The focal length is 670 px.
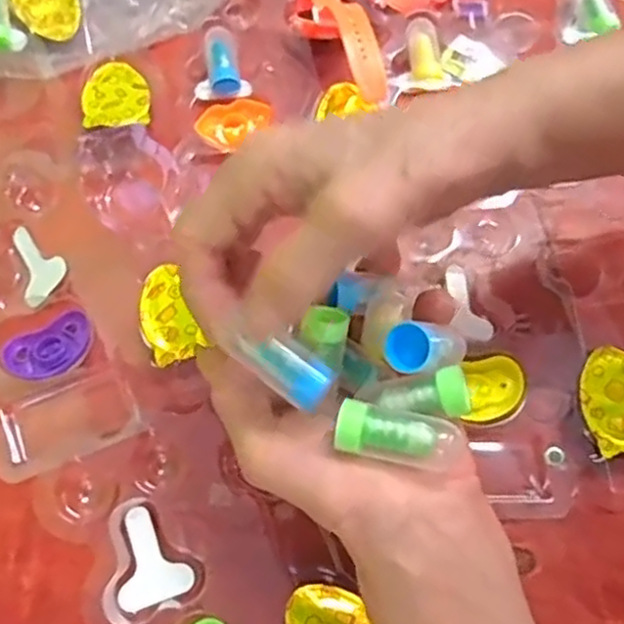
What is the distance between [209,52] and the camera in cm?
41.9

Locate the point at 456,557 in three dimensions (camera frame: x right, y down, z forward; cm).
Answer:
(5.1, 8.7, 24.0)

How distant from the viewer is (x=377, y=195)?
21.3 centimetres

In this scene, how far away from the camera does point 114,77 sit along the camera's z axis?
0.403 meters

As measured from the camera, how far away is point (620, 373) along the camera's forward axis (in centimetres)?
34.3

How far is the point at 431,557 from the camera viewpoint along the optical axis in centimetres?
23.9

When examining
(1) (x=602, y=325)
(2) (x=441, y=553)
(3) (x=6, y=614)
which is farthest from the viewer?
(1) (x=602, y=325)

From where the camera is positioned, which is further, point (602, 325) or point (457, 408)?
point (602, 325)

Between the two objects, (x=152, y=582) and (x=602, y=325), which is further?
(x=602, y=325)

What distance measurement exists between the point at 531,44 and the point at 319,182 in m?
0.316

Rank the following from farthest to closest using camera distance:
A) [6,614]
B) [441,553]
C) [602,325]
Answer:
[602,325]
[6,614]
[441,553]

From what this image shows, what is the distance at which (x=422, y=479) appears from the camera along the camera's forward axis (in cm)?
24.6

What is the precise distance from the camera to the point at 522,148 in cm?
23.2

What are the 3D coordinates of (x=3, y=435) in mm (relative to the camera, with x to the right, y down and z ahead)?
(-152, 61, 325)

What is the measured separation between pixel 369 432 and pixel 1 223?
9.58 inches

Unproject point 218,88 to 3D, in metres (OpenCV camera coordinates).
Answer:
(-0.058, -0.140, 0.412)

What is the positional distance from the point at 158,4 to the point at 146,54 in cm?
3.6

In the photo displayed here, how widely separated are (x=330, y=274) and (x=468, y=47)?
0.294 m

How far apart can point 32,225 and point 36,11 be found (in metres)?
0.156

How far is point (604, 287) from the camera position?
38.1 cm

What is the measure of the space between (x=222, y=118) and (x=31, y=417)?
204 millimetres

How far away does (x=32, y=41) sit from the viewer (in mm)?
417

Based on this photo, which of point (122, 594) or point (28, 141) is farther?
point (28, 141)
